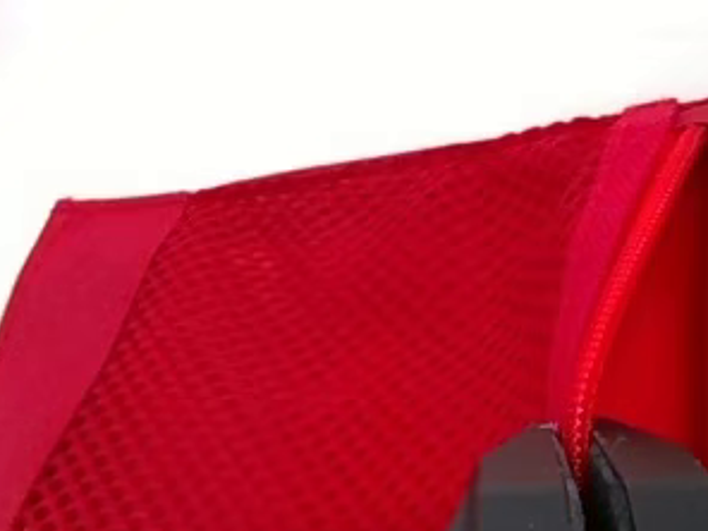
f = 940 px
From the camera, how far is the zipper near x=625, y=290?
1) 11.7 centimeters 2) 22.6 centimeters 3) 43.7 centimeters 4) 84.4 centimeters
1)
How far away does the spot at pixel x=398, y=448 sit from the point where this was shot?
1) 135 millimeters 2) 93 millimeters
1)
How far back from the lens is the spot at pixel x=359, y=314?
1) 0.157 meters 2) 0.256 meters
1)
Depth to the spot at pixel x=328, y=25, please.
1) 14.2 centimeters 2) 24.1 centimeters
2)
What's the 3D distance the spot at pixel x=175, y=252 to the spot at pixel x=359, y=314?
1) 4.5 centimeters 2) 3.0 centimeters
1)
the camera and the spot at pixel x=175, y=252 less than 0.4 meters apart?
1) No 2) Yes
2)
